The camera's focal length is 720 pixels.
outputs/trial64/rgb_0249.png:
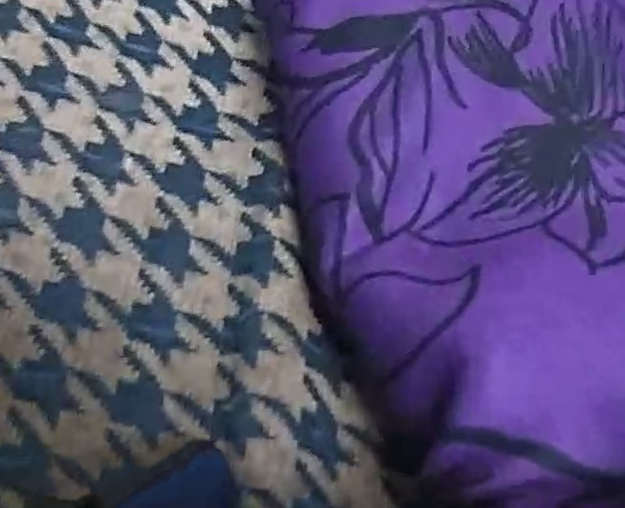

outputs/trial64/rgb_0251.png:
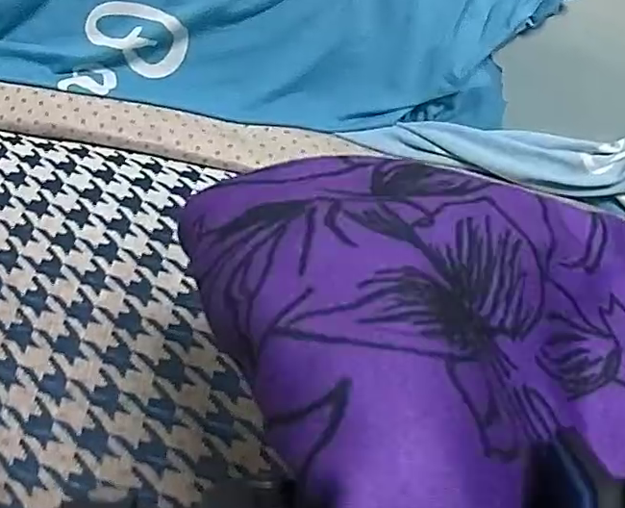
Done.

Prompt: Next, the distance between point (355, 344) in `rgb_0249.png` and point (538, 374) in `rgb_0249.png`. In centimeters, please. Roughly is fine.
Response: 5 cm.

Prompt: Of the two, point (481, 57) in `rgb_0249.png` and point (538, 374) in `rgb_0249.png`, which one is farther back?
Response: Point (481, 57) in `rgb_0249.png`.

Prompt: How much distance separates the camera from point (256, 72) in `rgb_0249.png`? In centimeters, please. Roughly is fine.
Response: 22 cm.

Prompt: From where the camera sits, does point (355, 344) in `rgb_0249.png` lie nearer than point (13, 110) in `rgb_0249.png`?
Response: Yes.

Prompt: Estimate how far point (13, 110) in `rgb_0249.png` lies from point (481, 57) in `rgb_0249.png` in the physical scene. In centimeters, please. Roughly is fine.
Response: 14 cm.

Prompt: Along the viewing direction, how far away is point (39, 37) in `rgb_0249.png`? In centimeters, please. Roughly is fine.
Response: 21 cm.

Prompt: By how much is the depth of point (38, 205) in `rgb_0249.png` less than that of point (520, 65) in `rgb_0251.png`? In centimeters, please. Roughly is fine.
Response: 28 cm.

